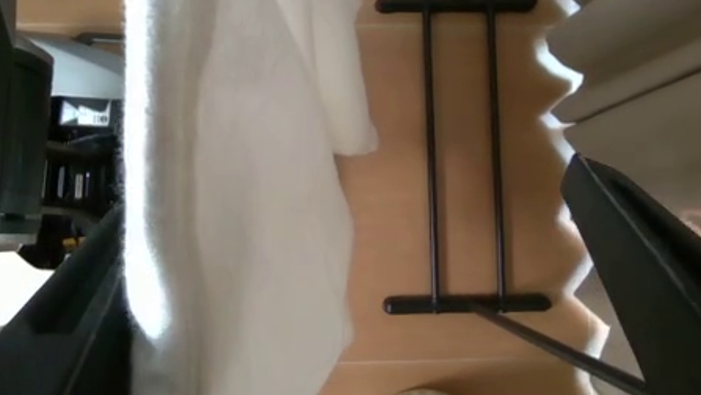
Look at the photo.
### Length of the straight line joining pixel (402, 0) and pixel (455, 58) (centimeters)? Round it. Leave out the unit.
19

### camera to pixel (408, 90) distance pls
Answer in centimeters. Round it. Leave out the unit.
119

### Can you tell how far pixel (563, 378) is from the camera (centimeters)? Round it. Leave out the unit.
120

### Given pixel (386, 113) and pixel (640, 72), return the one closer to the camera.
pixel (640, 72)

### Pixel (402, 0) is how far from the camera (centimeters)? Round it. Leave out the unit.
120

